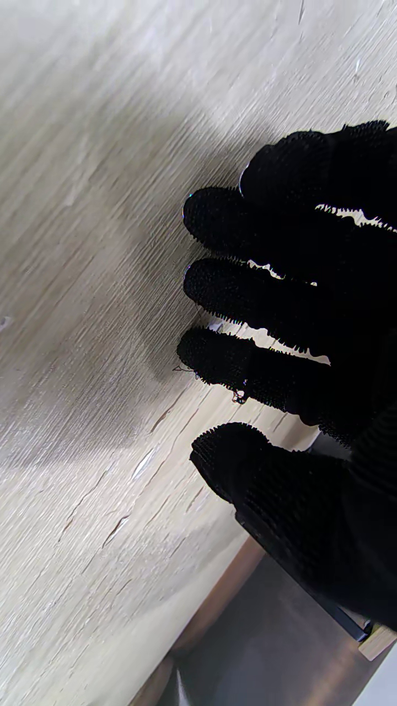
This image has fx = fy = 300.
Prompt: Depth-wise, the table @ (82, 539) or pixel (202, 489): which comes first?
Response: The table @ (82, 539).

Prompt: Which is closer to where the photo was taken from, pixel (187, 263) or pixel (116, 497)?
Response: Pixel (187, 263).

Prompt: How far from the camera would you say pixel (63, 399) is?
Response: 8.8 centimeters.

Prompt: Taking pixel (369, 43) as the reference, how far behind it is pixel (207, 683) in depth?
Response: 33.3 centimeters.

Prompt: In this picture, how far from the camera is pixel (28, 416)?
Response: 8.2 centimeters.

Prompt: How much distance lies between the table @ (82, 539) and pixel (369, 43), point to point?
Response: 22.9 centimeters.

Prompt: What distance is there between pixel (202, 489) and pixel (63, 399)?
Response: 15.3 centimeters.

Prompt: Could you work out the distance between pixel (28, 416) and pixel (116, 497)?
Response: 7.0 centimeters.

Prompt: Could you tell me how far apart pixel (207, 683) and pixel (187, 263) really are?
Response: 62.1 centimeters.

